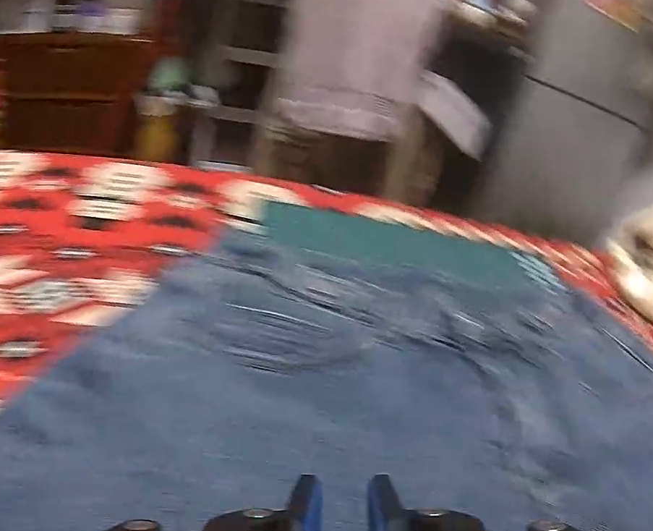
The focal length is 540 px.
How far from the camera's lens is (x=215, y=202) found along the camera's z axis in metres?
0.460

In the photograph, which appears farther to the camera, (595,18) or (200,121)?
(200,121)

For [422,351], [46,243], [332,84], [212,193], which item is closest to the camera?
[422,351]

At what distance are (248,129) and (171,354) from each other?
1660mm

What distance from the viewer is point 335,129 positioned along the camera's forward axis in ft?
3.805

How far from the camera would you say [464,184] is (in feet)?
5.642

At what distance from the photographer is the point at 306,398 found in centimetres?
25.6

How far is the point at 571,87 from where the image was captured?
1.483 meters

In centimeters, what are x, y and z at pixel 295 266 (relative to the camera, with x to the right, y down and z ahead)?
(-2.1, 0.1, 36.1)

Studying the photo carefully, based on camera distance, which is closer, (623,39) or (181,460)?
(181,460)

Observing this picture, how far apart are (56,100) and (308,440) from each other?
64.11 inches

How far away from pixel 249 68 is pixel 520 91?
34.01 inches

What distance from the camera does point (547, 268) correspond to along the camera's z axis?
1.693 feet

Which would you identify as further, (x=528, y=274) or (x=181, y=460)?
(x=528, y=274)

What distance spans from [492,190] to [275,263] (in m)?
1.418

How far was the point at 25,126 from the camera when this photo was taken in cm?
151.4

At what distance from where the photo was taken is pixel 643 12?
1348 mm

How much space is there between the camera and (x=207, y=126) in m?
1.812

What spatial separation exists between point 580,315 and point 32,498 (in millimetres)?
400

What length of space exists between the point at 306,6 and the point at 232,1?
696mm

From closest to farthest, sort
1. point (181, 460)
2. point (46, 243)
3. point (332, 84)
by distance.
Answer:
1. point (181, 460)
2. point (46, 243)
3. point (332, 84)

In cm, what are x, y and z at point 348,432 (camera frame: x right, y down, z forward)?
(1.0, 7.7, 24.2)

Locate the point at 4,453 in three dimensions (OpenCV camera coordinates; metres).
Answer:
(-0.136, 0.072, 0.185)
